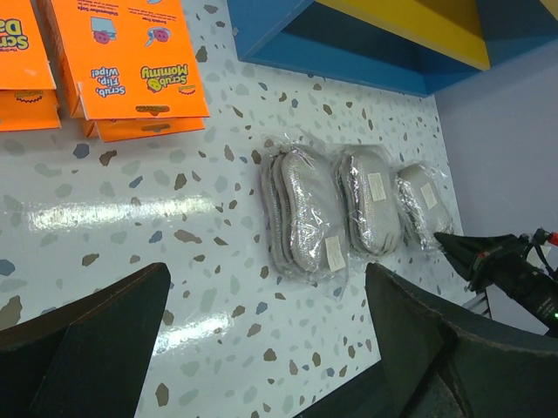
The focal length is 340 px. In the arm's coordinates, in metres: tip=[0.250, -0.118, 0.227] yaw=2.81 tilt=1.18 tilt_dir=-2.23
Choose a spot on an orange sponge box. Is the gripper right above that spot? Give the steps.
Orange sponge box: at (132, 80)
Where the gripper would land: (129, 279)
Offset right in the picture ≈ -0.035 m
Offset up in the picture ≈ 0.150 m
Picture right, in the arm's axes = (cos(yaw), sin(yaw)) = (cos(2.81), sin(2.81)) = (-0.946, 0.326)
Picture up, in the arm's axes = (-sin(yaw), cos(yaw)) = (-0.326, -0.946)
Move = offset right × picture right + offset up × picture up = -0.035 × (-0.946, 0.326) + 0.150 × (-0.326, -0.946) = (-0.016, -0.153) m
New position = tip + move = (0.250, -0.118) + (-0.016, -0.153) = (0.234, -0.271) m
Distance to move = √((-0.016)² + (-0.153)²) = 0.154 m
Lined up (within 0.02 m)? 0.154 ≥ 0.02, so no
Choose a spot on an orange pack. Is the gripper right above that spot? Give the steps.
Orange pack: at (28, 87)
Where the gripper would land: (129, 279)
Offset right in the picture ≈ -0.097 m
Offset up in the picture ≈ 0.118 m
Picture right, in the arm's axes = (cos(yaw), sin(yaw)) = (cos(2.81), sin(2.81)) = (-0.946, 0.326)
Picture up, in the arm's axes = (-sin(yaw), cos(yaw)) = (-0.326, -0.946)
Move = offset right × picture right + offset up × picture up = -0.097 × (-0.946, 0.326) + 0.118 × (-0.326, -0.946) = (0.053, -0.143) m
New position = tip + move = (0.250, -0.118) + (0.053, -0.143) = (0.303, -0.261) m
Distance to move = √(0.053² + (-0.143)²) = 0.153 m
Lined up (within 0.02 m)? 0.153 ≥ 0.02, so no
